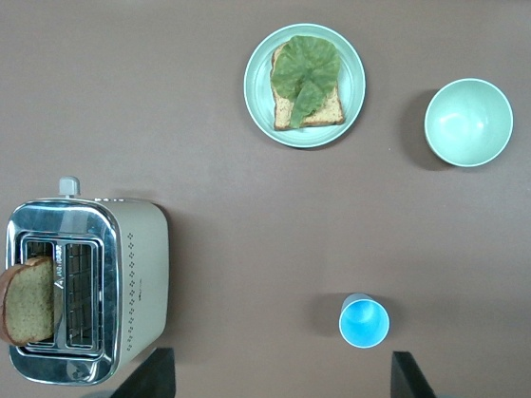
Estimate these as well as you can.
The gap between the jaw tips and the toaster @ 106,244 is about 39.7 cm.
